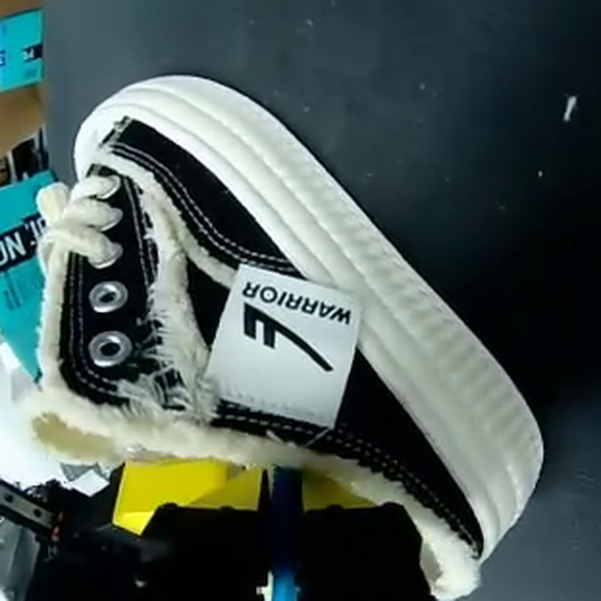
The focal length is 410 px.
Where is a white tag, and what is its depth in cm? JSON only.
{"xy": [289, 330], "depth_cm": 10.6}
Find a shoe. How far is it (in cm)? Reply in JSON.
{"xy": [199, 189], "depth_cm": 12.8}
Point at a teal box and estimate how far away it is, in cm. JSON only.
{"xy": [20, 35], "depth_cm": 87.0}
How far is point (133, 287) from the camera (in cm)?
11.5
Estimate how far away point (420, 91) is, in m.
0.092
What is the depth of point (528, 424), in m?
0.091
